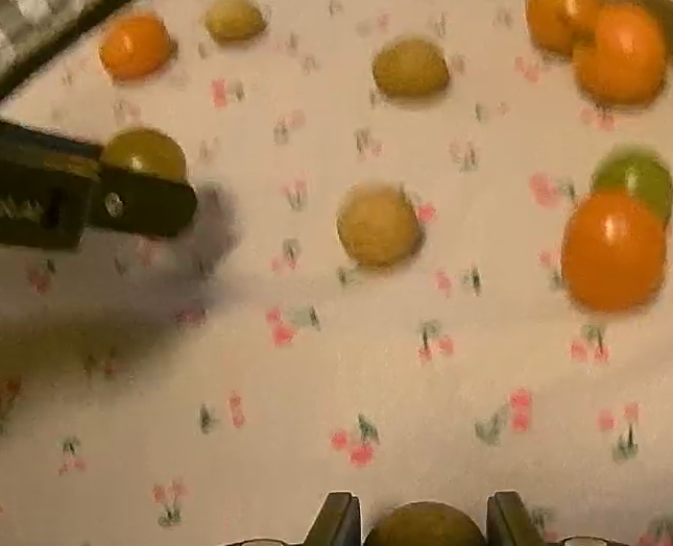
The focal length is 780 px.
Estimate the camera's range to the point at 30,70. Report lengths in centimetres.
40.1 cm.
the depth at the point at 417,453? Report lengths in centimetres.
19.6 cm.
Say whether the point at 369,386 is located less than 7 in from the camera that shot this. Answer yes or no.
No.
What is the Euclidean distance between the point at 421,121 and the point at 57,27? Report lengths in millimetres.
233 mm.
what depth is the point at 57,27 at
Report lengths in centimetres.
40.1 cm.
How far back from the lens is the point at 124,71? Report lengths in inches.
13.9 in.
